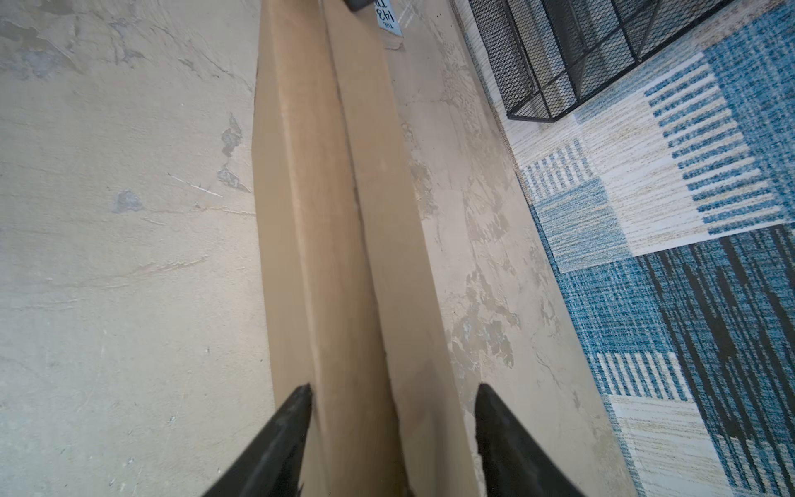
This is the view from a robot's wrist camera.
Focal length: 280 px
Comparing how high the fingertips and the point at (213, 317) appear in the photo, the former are lower.
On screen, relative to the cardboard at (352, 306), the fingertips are lower.
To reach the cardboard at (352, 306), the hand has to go left.
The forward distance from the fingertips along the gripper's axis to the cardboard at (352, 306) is 14 millimeters.
